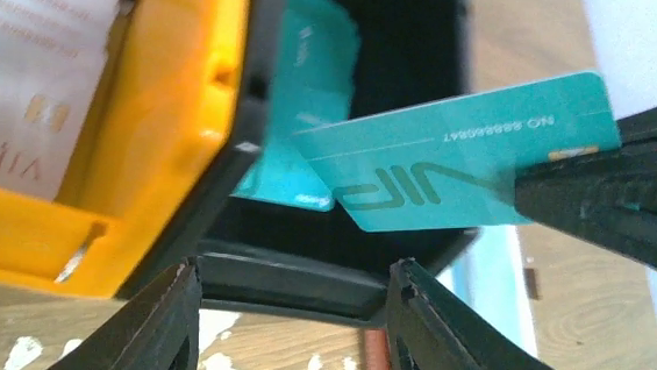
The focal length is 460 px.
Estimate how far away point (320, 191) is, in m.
0.218
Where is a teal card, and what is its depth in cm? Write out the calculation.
Pixel: (435, 164)
Endpoints: (332, 191), (617, 134)
Apparent size = sqrt((617 - 332)^2 + (191 - 134)^2) = 291 px
Real size ≈ 8.9 cm
Depth = focal length * real size / apparent size = 460 * 8.9 / 291 = 14.1 cm
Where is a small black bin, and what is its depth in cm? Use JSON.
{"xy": [277, 260], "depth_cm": 15.4}
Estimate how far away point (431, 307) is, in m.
0.072
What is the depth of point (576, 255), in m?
0.437
